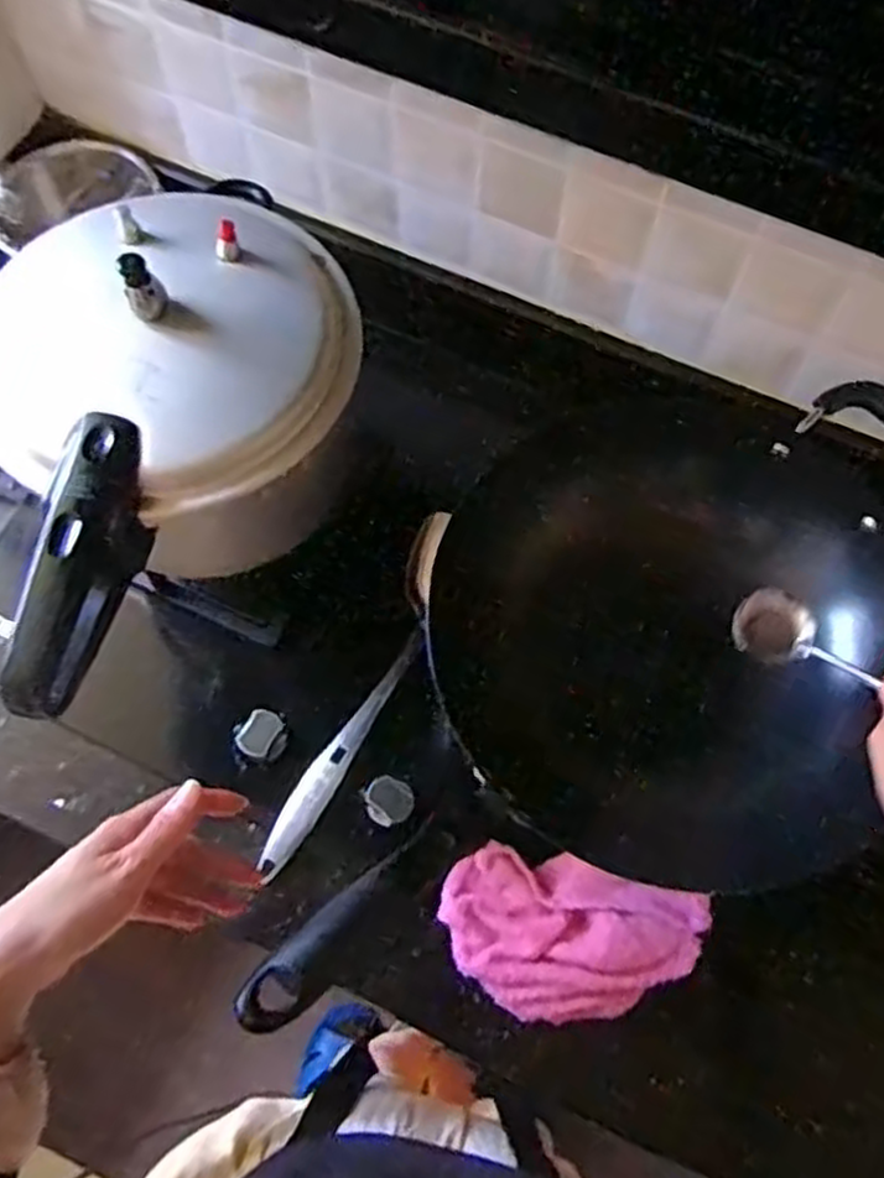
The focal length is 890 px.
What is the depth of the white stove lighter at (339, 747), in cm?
74.6
